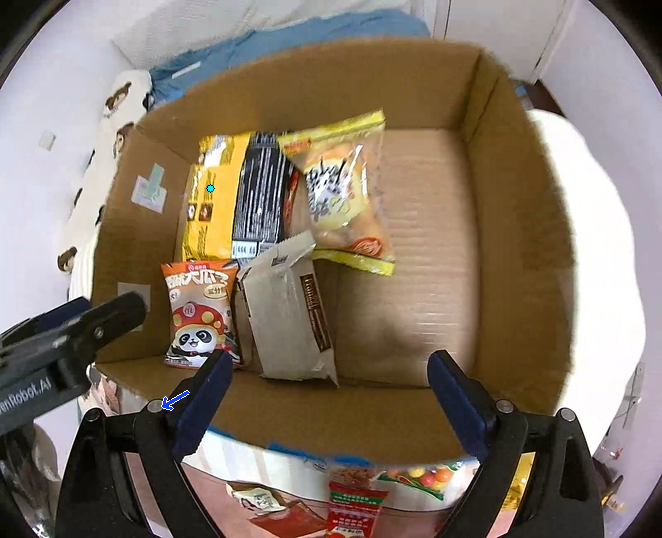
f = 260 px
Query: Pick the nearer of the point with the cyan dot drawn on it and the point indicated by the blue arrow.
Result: point indicated by the blue arrow
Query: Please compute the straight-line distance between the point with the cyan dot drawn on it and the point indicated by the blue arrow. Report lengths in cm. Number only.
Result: 19
